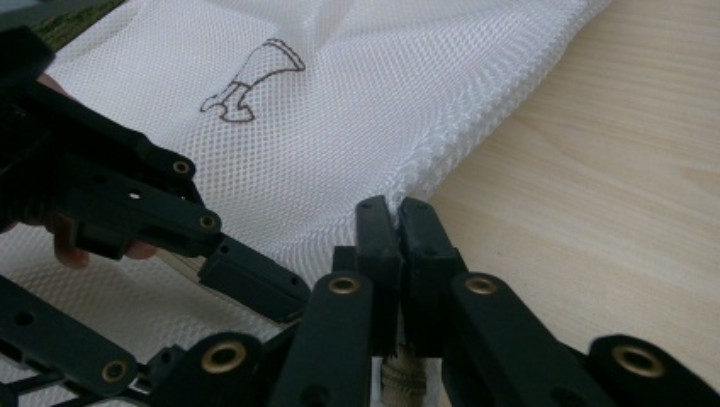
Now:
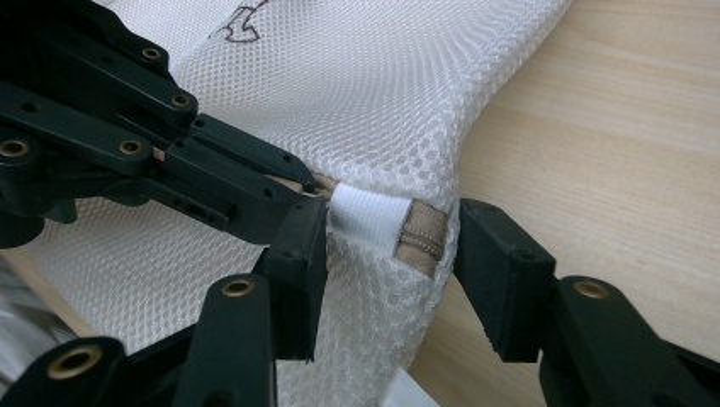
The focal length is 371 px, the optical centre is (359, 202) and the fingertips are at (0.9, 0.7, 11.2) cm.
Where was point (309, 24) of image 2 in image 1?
[304, 105]
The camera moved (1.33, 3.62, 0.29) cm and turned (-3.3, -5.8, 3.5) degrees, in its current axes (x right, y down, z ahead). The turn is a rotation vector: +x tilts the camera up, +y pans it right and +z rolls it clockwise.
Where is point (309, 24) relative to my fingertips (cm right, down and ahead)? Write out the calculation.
In image 1: (304, 105)
Lens distortion: small
Corrected for the turn = (304, 105) rotated by (3.3, 5.8, -3.5) degrees = (335, 85)
Parallax in y = 85 - 24 = 61 px
Pixels from centre = 85 - 202 = -117 px
Depth = (focal length * move down - pixels from centre * move ahead) / parallax = (371 * 3.62 - (-117) * 0.29) / 61 = (1343.02 - (-33.93)) / 61 = 1376.95 / 61 = 22.6 cm
Right of the camera = (x - centre x) * depth / focal length = (309 - 359) * 22.6 / 371 = -3.0 cm
Down from the camera = (y - centre y) * depth / focal length = (24 - 202) * 22.6 / 371 = -10.8 cm
Offset = (right, down, depth) - fingertips = (-3.0, -10.8, 22.6) - (0.9, 0.7, 11.2) = (-3.9, -11.5, 11.4) cm
Between the fingers? no
